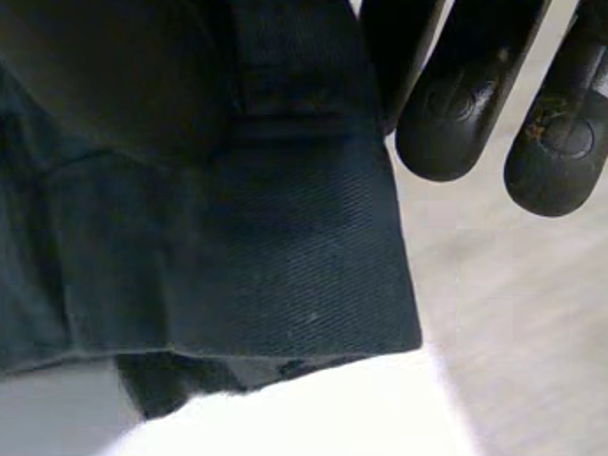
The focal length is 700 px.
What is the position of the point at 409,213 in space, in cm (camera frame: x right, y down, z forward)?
(10.1, -1.4, 65.5)

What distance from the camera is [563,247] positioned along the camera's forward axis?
590 mm

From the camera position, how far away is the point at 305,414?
42.9cm

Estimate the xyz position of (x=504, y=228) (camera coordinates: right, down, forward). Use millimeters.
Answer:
(180, 0, 613)

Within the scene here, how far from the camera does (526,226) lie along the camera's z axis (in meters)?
0.60

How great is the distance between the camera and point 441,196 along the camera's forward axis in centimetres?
64.0

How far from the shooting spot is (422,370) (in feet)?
1.99

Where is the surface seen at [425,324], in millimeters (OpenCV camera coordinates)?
(115, 91, 655)

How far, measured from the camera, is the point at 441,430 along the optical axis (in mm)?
584

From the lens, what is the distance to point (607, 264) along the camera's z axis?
0.57 meters

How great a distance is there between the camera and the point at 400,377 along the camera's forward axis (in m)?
0.56

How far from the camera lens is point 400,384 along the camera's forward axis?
55.6 centimetres
